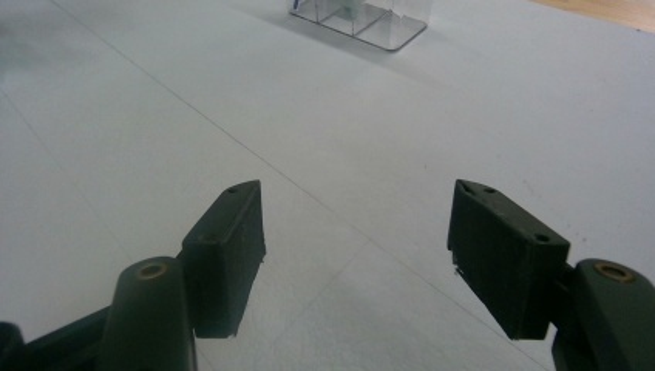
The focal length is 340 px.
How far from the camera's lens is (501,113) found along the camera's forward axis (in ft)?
0.748

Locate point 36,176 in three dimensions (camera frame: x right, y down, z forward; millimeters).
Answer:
(-189, -5, 217)

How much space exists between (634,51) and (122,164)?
1.275 feet

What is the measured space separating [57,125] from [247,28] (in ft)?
0.581

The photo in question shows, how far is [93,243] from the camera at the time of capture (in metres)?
0.185

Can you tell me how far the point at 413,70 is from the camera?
0.263 metres

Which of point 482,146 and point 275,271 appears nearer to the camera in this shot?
point 275,271

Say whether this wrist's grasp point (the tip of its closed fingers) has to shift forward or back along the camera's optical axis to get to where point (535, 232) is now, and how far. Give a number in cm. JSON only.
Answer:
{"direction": "back", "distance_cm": 4.2}

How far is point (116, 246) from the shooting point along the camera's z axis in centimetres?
18.3

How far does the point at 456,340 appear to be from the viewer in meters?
0.145

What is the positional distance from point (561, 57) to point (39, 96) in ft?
1.375

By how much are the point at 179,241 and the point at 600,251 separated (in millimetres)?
217

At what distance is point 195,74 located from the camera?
275 mm

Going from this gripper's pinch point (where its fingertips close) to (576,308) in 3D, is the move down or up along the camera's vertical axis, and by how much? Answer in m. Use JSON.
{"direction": "down", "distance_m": 0.016}

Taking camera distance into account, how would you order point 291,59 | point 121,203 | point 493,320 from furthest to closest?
point 291,59 → point 121,203 → point 493,320

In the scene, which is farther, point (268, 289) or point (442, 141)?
point (442, 141)

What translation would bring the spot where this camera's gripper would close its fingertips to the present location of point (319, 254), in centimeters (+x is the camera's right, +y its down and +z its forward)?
(-1.3, 2.9, 6.1)

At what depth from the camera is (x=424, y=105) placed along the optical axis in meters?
0.237

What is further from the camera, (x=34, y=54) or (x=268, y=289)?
(x=34, y=54)

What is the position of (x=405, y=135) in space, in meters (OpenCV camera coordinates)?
(0.052, -0.033, 0.221)

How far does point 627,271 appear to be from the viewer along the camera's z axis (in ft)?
0.210

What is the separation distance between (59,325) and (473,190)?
192mm

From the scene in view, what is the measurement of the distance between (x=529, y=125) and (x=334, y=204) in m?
0.141

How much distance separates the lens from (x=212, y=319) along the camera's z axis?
0.071m

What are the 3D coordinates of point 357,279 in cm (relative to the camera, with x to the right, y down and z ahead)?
(1.5, 4.6, 16.4)

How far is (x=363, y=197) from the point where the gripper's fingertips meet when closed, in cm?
8.2

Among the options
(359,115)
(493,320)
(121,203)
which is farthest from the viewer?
(359,115)
